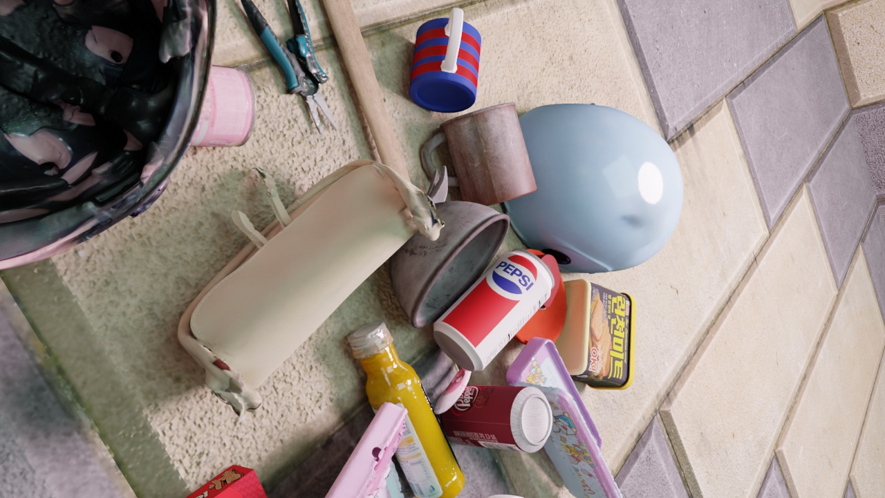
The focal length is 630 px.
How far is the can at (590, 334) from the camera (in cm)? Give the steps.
Edges: (595, 283), (595, 388)
True span ≈ 13.9 cm
Apparent span = 388 - 283 = 105 px
Depth = focal length · true span / apparent span = 630 · 13.9 / 105 = 83.4 cm
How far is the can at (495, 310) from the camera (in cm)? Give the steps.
Edges: (449, 358), (551, 256)
True span ≈ 15.5 cm
Apparent span = √((551 - 449)² + (358 - 256)²) = 144 px
Depth = focal length · true span / apparent span = 630 · 15.5 / 144 = 67.8 cm
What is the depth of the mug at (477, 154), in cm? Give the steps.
Edges: (423, 171), (525, 142)
True span ≈ 12.1 cm
Apparent span = √((525 - 423)² + (171 - 142)²) = 106 px
Depth = focal length · true span / apparent span = 630 · 12.1 / 106 = 71.9 cm
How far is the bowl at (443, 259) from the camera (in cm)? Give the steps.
Edges: (504, 214), (411, 323)
True span ≈ 14.6 cm
Apparent span = √((504 - 411)² + (323 - 214)²) = 143 px
Depth = focal length · true span / apparent span = 630 · 14.6 / 143 = 64.3 cm
